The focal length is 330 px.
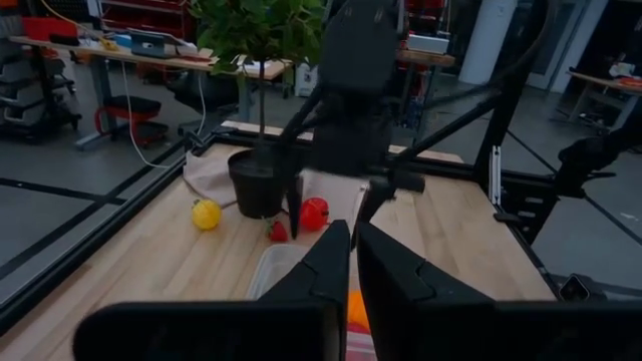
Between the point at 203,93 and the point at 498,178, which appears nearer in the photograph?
the point at 498,178

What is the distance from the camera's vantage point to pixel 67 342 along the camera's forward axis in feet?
1.184

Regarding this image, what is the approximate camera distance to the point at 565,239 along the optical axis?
7.435 feet

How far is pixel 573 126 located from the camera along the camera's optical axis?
4.957m

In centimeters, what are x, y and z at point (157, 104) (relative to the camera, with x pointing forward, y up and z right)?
(266.6, 65.1, -136.3)

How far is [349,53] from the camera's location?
253mm

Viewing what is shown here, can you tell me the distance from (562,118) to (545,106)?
15.99 inches

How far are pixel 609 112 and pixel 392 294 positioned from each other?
6.193 m

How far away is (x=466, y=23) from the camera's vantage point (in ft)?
16.571

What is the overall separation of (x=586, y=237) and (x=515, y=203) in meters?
2.033

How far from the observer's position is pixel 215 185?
2.227 feet

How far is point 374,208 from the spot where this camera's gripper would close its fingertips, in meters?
0.234

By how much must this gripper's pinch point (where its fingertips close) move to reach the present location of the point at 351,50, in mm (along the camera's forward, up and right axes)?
(144, 123, 12)

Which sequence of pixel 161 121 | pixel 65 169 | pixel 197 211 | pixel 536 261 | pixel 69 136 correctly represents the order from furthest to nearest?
1. pixel 161 121
2. pixel 69 136
3. pixel 65 169
4. pixel 536 261
5. pixel 197 211

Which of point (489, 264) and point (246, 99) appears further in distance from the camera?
point (246, 99)

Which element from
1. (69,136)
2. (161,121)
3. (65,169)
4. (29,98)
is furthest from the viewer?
(161,121)

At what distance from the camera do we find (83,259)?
46.2 centimetres

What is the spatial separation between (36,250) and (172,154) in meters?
1.183

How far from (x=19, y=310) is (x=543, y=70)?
684.1 cm

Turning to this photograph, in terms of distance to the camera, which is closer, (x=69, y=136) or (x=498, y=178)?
(x=498, y=178)

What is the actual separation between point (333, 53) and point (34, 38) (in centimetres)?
287.7

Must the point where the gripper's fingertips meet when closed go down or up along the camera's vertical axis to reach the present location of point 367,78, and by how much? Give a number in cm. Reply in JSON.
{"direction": "up", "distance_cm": 10.1}

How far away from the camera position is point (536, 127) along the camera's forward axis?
15.162 feet

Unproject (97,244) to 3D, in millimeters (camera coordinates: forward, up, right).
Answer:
(486, -91, -340)

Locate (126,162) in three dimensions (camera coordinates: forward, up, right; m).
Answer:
(2.405, 0.155, -1.463)

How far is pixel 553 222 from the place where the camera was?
246.1 cm

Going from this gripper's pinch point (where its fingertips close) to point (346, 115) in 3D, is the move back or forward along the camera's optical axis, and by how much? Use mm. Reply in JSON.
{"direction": "forward", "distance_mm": 172}
